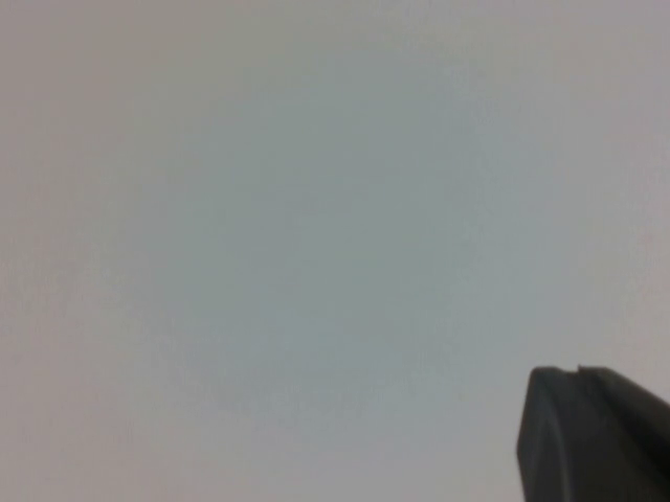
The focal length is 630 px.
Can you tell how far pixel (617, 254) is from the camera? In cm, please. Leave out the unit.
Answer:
30.5
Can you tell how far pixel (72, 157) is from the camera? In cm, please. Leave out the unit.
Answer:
30.1
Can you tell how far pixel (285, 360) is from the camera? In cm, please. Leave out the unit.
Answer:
31.1
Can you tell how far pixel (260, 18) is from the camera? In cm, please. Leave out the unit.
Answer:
29.4
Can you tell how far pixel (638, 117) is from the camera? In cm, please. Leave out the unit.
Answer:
29.8
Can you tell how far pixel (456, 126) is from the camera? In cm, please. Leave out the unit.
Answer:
29.8
